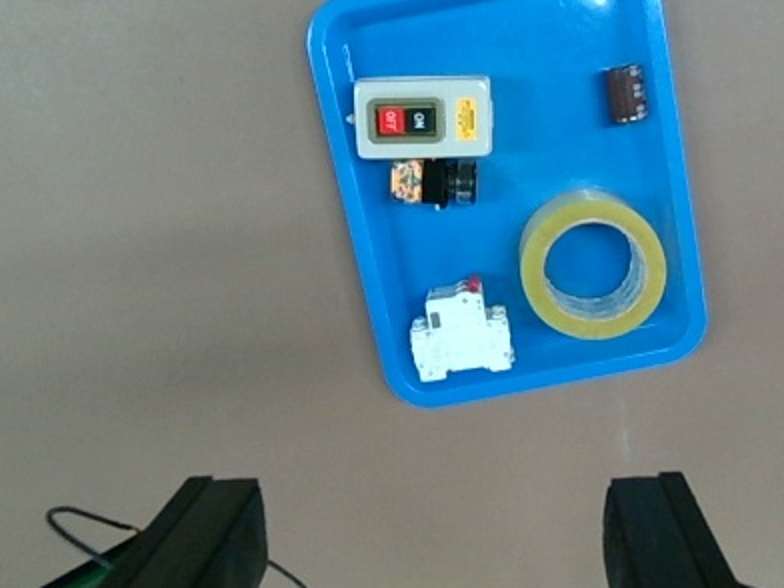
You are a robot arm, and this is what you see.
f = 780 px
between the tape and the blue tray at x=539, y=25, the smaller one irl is the tape.
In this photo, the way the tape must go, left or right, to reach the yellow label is left.
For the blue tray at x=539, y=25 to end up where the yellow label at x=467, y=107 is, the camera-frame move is 5.5 centimeters to the left, 6.9 centimeters down and 3.9 centimeters back.
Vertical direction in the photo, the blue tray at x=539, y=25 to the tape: down.
